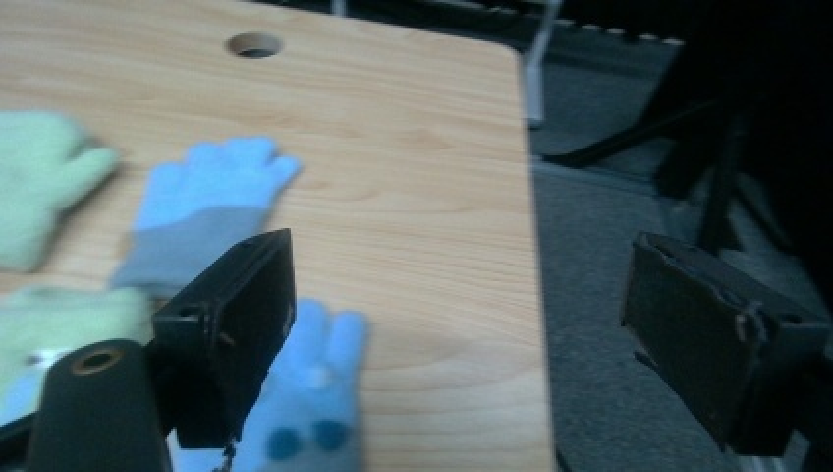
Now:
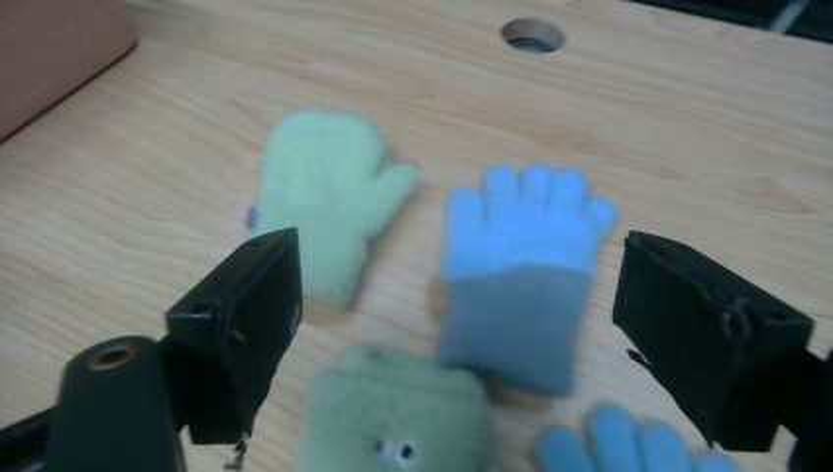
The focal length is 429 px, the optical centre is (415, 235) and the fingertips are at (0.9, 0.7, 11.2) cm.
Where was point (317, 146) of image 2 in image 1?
[7, 139]
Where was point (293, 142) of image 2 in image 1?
out of view
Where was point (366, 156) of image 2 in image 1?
[59, 143]
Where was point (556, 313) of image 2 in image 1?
[226, 237]
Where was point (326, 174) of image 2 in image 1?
[15, 161]
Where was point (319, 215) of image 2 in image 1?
[4, 194]
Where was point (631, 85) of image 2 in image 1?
[331, 76]
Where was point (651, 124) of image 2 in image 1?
[342, 102]
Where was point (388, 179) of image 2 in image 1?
[82, 161]
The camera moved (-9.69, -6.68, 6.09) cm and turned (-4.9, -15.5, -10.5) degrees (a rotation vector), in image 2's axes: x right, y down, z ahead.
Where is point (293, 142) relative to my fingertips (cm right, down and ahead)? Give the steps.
Match in image 1: out of view, so can't triangulate
Depth by eye ≈ 23.6 cm
Right of the camera = (x − centre x) × depth / focal length = (293 − 415) × 23.6 / 429 = -6.7 cm
Down from the camera = (y − centre y) × depth / focal length = (142 − 235) × 23.6 / 429 = -5.1 cm
From the fingertips = (right, down, depth) − fingertips = (-6.7, -5.1, 23.6) − (0.9, 0.7, 11.2) = (-7.6, -5.8, 12.4) cm
Between the fingers? no
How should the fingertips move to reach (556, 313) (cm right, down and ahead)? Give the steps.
Match in image 1: (226, 237)
Lens distortion: small
Corrected for the turn = (226, 237) rotated by (4.9, 15.5, 10.5) degrees = (357, 179)
Disparity in x = 357 − 556 = -199 px
Pixels from centre = 357 − 415 = -58 px
Depth = (focal length × move right − pixels from centre × move ahead) / disparity = (429 × (-9.69) − (-58) × 6.09) / (-199) = (-4157.01 − (-353.22)) / (-199) = -3803.79 / (-199) = 19.1 cm
Right of the camera = (x − centre x) × depth / focal length = (556 − 415) × 19.1 / 429 = 6.3 cm
Down from the camera = (y − centre y) × depth / focal length = (313 − 235) × 19.1 / 429 = 3.5 cm
From the fingertips = (right, down, depth) − fingertips = (6.3, 3.5, 19.1) − (0.9, 0.7, 11.2) = (5.4, 2.8, 7.9) cm
Between the fingers? no
